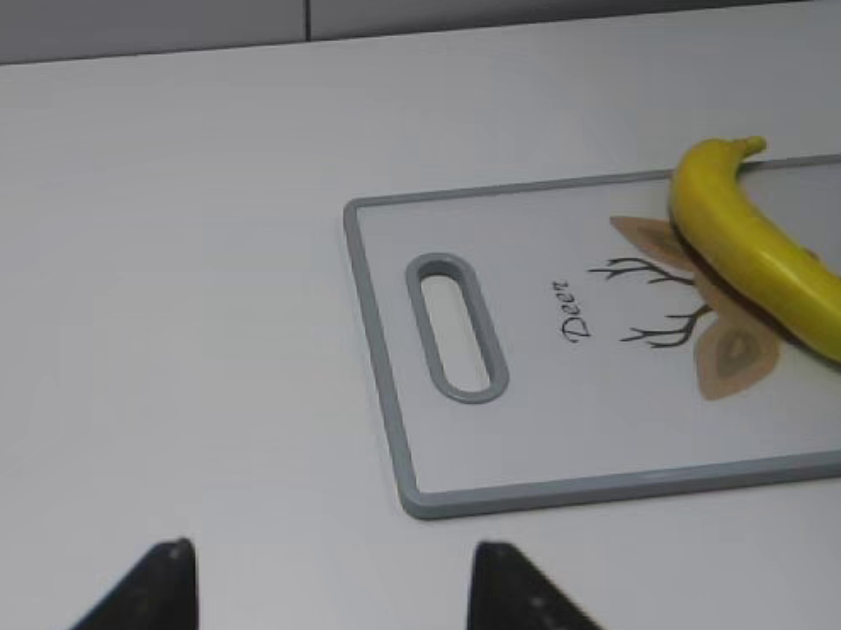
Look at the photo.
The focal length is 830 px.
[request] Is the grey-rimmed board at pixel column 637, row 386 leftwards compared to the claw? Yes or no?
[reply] No
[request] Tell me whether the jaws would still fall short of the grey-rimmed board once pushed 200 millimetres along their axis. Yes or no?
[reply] Yes
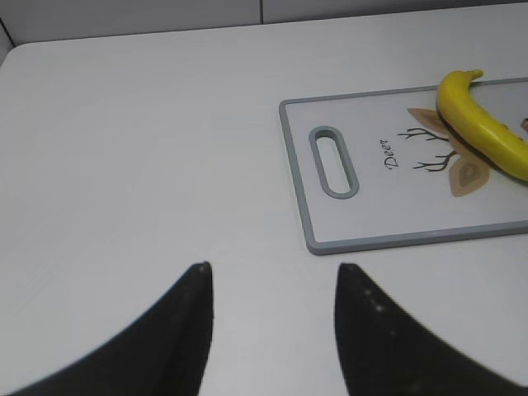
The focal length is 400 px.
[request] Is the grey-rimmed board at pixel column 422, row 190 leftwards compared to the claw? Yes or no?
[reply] No
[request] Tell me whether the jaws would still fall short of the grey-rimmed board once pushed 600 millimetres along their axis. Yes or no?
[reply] No
